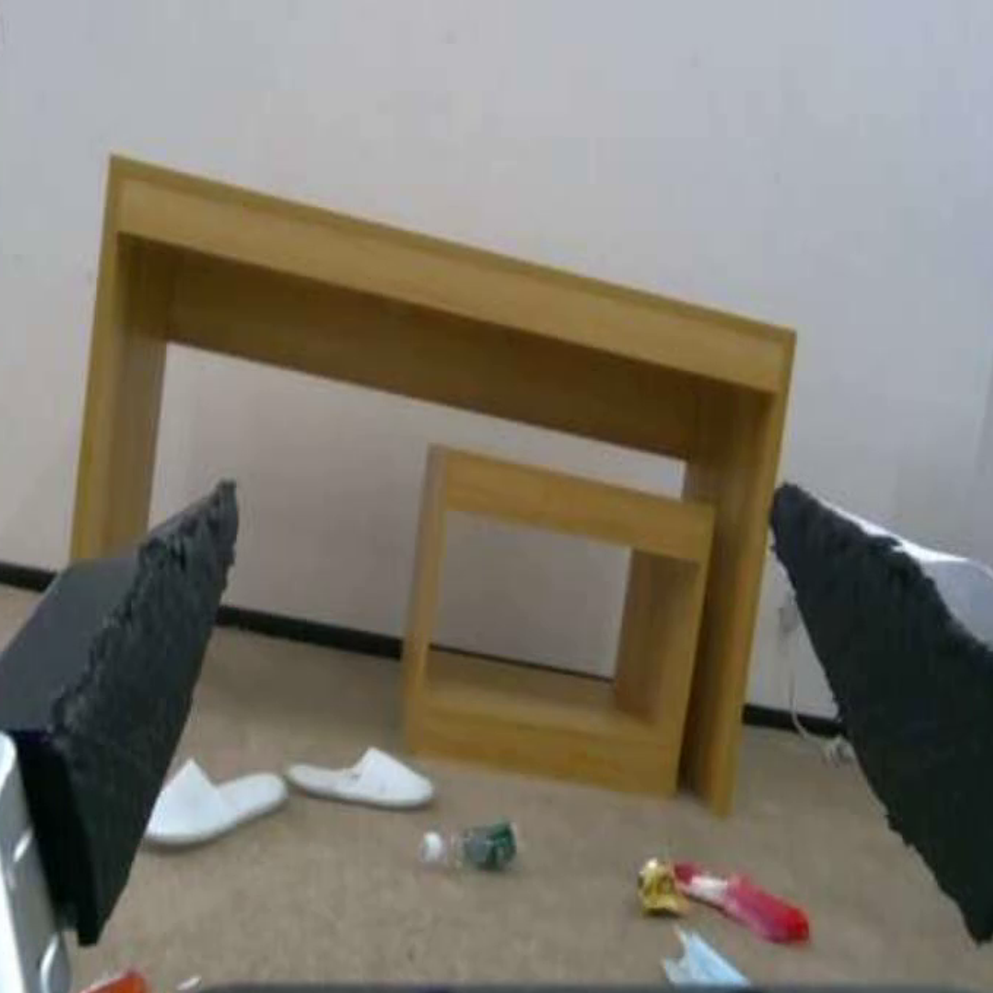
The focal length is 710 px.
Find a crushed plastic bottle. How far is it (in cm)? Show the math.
Location: (482, 846)
Opposite edges: (419, 857), (518, 843)
Span in pixels = √((518 − 419)² + (857 − 843)²) = 100 px
Physical span ≈ 15.4 cm
Distance from the camera = focal length × physical span ÷ span in pixels = 710 × 15.4 ÷ 100 = 109.3 cm
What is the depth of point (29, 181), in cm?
181.6
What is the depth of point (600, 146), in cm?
197.8
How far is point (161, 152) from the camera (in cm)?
185.0
